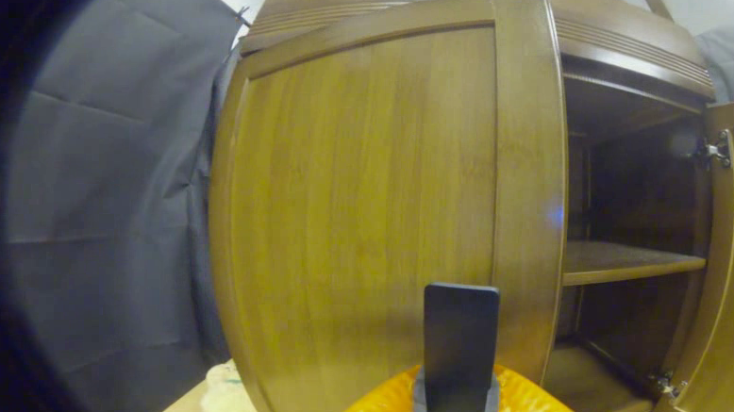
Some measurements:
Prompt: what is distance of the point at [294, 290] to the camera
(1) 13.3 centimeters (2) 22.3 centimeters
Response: (1)

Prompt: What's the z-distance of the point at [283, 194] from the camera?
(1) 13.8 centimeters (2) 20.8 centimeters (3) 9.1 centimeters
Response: (1)

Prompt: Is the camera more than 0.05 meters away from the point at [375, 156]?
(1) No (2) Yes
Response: (2)

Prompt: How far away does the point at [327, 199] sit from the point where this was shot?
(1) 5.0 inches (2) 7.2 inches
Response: (1)

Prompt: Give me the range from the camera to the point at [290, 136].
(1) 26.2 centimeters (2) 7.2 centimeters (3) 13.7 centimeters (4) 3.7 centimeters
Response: (3)

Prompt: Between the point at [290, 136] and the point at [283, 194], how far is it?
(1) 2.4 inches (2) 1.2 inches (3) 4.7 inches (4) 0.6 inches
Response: (2)

